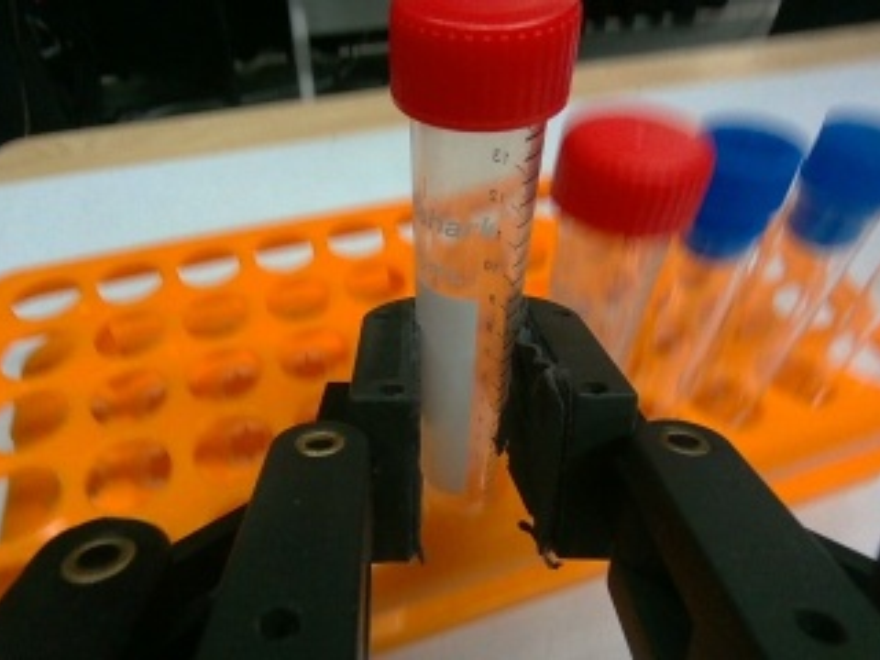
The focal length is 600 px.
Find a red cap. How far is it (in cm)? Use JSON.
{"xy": [479, 50], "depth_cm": 5.6}
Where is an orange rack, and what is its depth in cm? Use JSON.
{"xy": [149, 353], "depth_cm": 15.5}
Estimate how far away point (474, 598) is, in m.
0.134
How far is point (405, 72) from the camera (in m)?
0.061
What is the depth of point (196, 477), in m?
0.129
